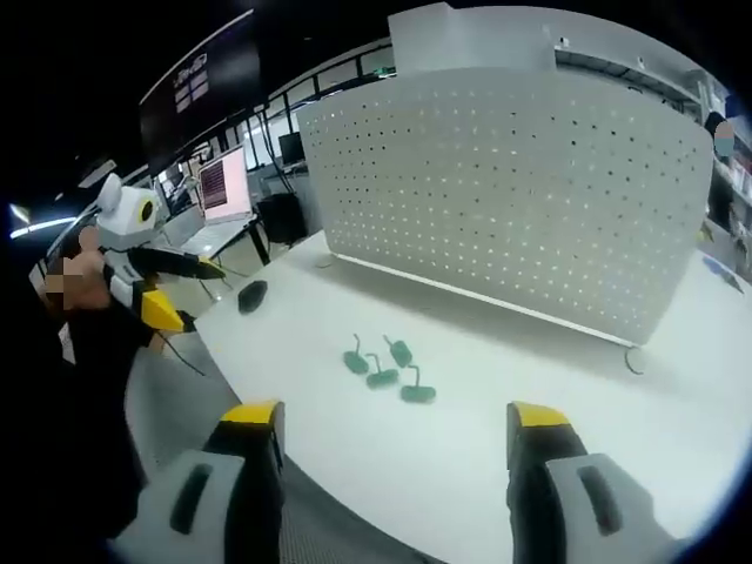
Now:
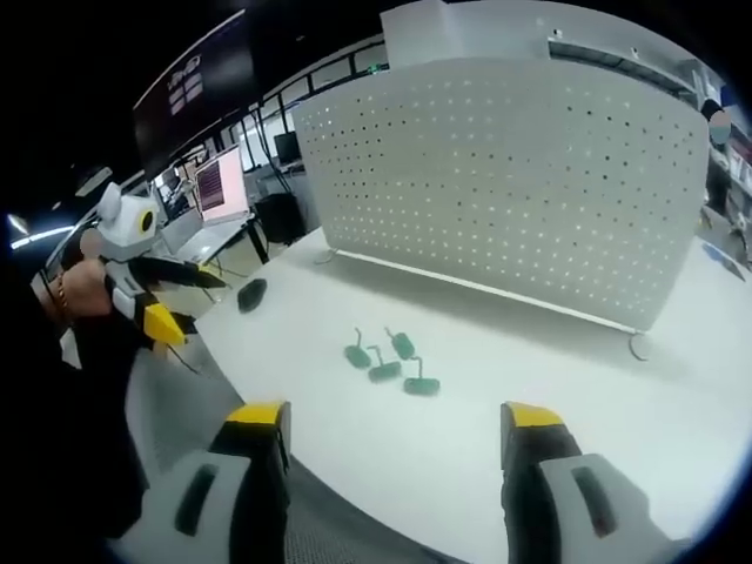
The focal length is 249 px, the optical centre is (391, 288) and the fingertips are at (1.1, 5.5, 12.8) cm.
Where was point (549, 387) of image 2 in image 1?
[545, 398]
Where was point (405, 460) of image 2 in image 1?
[401, 465]
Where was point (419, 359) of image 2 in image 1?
[417, 367]
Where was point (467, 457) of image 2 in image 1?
[464, 463]
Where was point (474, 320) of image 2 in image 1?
[472, 330]
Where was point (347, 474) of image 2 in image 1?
[342, 477]
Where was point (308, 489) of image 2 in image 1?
[303, 491]
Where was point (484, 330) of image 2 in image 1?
[482, 341]
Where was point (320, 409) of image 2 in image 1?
[317, 413]
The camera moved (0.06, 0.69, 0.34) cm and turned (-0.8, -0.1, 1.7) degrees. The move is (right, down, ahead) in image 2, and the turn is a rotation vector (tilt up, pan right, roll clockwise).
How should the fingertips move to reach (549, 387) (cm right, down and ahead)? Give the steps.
Same point in image 1: (545, 398)
Lens distortion: too large to triangulate
Depth by eye ≈ 25.4 cm
Right of the camera ≈ 20.1 cm
Down from the camera ≈ 12.7 cm
From the fingertips = (right, down, depth) - fingertips = (20.1, 12.7, 25.4) - (1.1, 5.5, 12.8) = (19.0, 7.2, 12.6) cm
Would closing now pinch that exact spot? no
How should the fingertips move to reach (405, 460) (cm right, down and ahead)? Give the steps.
Same point in image 1: (401, 465)
Lens distortion: too large to triangulate
Depth by eye ≈ 22.4 cm
Right of the camera ≈ 1.5 cm
Down from the camera ≈ 18.7 cm
From the fingertips = (right, down, depth) - fingertips = (1.5, 18.7, 22.4) - (1.1, 5.5, 12.8) = (0.4, 13.2, 9.6) cm
Would closing now pinch that exact spot? no
